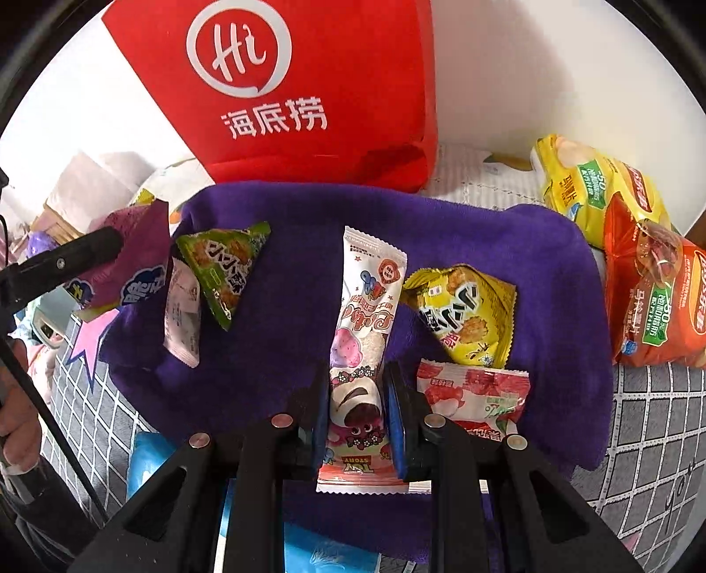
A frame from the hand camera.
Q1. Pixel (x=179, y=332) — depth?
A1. 6.8 inches

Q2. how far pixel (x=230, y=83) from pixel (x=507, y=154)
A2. 10.7 inches

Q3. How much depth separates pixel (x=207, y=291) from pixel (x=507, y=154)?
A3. 2.4 inches

